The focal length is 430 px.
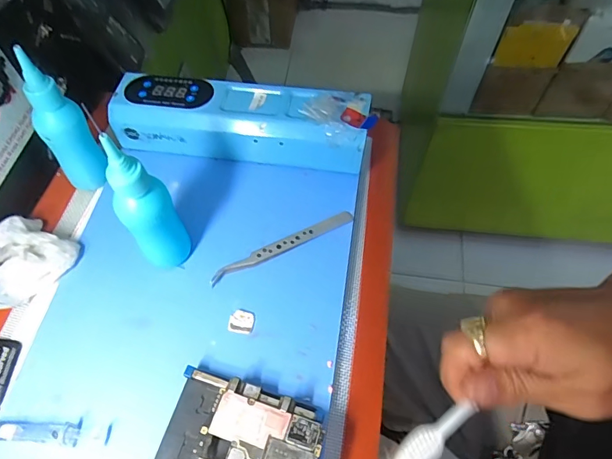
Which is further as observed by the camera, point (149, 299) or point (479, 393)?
point (149, 299)

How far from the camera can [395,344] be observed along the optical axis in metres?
0.535

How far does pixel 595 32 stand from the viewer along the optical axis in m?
0.734

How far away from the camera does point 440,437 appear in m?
0.223

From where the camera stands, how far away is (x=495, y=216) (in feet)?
3.792

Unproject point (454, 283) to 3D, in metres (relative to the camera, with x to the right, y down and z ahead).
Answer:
(0.405, 0.151, 1.205)

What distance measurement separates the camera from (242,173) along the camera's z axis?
359mm

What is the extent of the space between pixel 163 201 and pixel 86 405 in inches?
5.59

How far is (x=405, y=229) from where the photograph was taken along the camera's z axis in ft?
4.078

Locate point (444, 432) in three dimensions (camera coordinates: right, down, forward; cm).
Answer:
(7.2, 10.6, 22.4)

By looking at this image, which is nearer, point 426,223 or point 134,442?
point 134,442

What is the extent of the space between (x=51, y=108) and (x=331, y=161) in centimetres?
20.9

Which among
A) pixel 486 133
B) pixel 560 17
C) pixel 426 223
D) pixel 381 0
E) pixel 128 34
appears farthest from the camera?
pixel 381 0

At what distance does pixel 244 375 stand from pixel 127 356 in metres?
0.082

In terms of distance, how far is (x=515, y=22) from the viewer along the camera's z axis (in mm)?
730

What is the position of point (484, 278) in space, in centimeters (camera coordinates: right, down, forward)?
(50.4, 14.0, 125.0)

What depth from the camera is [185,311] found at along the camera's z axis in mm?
296

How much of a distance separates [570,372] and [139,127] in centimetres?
33.5

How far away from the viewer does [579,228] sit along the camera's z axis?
1140 mm

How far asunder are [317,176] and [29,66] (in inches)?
8.53

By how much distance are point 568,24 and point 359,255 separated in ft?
2.124

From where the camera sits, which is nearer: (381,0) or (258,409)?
(258,409)

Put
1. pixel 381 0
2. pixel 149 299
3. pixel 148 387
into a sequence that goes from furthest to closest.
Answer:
pixel 381 0 > pixel 149 299 > pixel 148 387
